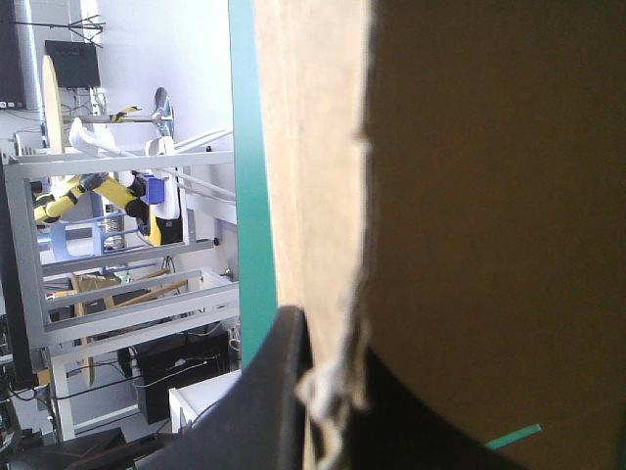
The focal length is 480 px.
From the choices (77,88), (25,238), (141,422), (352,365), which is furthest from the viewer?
(77,88)

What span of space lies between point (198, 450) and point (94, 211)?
12.619 feet

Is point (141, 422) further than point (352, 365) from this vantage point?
Yes

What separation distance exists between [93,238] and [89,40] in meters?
1.953

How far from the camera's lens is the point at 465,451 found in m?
0.060

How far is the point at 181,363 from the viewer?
259.7 centimetres

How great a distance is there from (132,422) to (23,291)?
1.284 meters

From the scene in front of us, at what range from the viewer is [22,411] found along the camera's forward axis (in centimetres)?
186.9

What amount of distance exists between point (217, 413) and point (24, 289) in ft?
5.527

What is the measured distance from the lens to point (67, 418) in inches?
71.66

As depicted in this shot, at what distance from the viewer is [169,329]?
217.2cm

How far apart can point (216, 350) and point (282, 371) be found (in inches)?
109.88

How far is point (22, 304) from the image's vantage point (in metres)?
1.496

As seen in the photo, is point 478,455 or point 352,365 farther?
point 352,365

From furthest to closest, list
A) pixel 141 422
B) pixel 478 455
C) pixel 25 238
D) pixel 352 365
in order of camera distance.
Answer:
pixel 141 422 → pixel 25 238 → pixel 352 365 → pixel 478 455

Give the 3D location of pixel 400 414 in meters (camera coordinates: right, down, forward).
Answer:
(0.013, 0.030, 0.071)

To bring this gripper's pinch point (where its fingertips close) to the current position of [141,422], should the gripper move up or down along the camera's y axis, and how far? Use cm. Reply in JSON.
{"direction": "down", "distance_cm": 105.0}

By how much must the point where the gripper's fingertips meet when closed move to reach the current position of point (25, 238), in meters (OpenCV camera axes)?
(-0.873, 0.053, 1.384)

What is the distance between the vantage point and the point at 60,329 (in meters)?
1.660

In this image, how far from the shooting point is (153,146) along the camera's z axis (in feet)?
9.450

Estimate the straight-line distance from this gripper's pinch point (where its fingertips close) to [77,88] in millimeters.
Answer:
4806

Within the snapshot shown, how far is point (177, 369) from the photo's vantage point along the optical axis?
258.3 cm

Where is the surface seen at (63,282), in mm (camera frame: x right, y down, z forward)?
(-1463, 426, 2906)

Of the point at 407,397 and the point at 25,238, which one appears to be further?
the point at 25,238

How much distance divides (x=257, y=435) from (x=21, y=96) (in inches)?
190.82

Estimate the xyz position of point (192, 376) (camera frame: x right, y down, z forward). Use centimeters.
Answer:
(-63.2, 89.7, 263.4)

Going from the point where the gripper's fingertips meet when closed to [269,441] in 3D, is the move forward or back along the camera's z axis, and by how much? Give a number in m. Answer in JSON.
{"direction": "back", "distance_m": 0.056}
